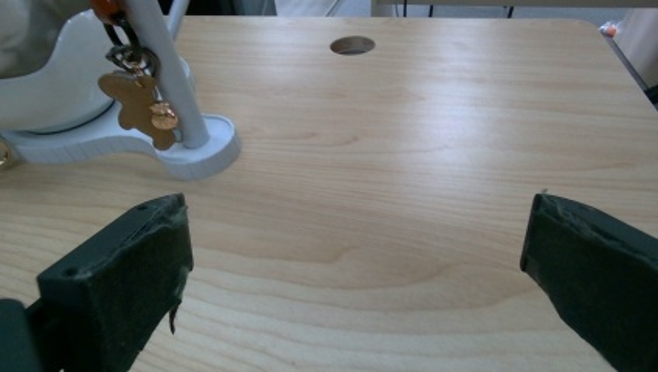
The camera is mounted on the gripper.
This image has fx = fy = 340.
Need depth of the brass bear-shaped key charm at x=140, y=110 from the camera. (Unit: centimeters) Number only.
20.3

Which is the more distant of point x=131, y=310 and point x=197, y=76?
point x=197, y=76

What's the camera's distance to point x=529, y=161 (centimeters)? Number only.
22.3

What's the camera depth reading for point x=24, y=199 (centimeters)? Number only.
23.6

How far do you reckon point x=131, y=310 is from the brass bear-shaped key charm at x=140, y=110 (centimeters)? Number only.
17.3

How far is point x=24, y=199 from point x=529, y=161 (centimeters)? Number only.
35.0

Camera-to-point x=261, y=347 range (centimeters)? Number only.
15.3

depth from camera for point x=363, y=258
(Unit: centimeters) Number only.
18.2

